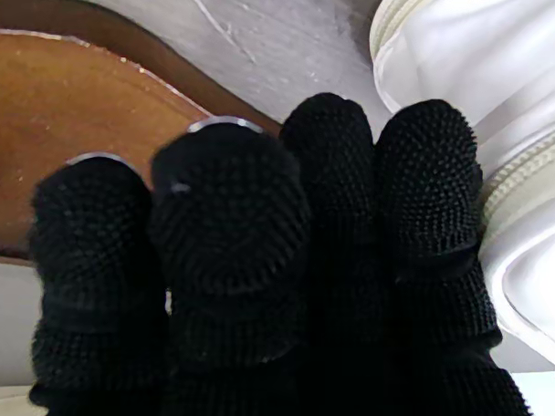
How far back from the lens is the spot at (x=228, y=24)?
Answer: It's 145 mm away.
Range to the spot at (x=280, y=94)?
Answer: It's roughly 172 mm from the lens.
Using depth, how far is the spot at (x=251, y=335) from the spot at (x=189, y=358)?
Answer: That's roughly 11 mm.
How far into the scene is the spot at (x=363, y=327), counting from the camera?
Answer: I'd say 97 mm.
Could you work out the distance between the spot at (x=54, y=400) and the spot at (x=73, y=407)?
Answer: It comes to 4 mm.
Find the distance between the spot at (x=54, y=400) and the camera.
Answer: Close to 93 mm.
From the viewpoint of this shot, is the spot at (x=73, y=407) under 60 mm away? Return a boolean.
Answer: False
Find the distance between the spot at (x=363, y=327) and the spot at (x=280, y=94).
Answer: 99 mm
